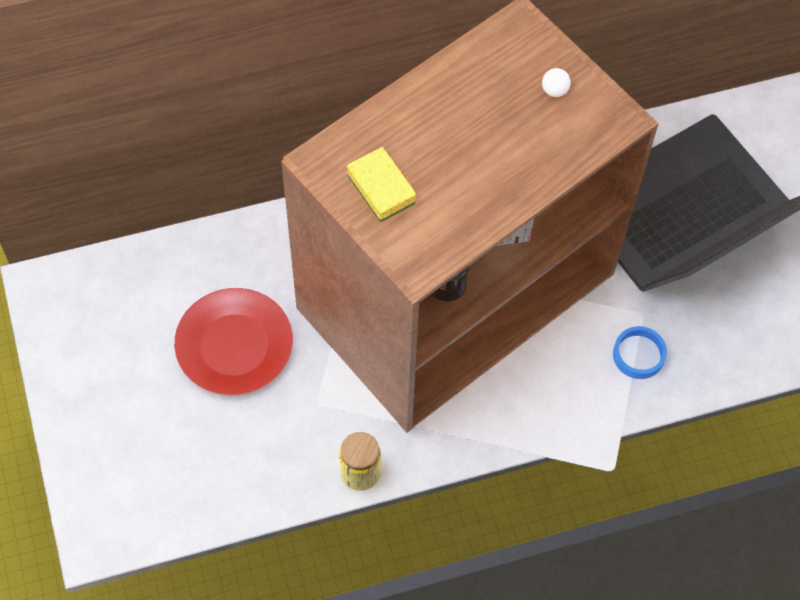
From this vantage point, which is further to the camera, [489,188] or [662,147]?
[662,147]

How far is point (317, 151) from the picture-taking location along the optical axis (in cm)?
234.9

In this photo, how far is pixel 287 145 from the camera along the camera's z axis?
3008 millimetres

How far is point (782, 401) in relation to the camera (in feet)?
12.19

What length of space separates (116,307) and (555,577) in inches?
38.31

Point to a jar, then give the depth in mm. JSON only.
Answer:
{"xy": [360, 461], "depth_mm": 2543}

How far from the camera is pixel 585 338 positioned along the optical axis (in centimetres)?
276.5

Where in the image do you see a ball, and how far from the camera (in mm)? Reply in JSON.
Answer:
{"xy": [556, 82], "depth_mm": 2364}

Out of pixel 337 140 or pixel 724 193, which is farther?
pixel 724 193

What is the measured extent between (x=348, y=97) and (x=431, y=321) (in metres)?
0.61

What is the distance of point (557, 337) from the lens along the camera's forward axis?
108.87 inches

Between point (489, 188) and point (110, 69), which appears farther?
point (110, 69)

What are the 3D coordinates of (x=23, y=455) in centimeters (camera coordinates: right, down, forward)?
(-87.2, 36.0, 362.8)

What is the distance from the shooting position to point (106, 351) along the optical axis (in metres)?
2.74

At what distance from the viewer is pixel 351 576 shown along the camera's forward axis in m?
3.51

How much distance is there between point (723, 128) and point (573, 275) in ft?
1.42

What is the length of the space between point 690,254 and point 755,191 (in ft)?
0.61

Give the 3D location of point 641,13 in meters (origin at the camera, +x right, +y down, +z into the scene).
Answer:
(0.456, -0.541, 2.957)

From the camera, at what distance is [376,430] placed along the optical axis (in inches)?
105.66
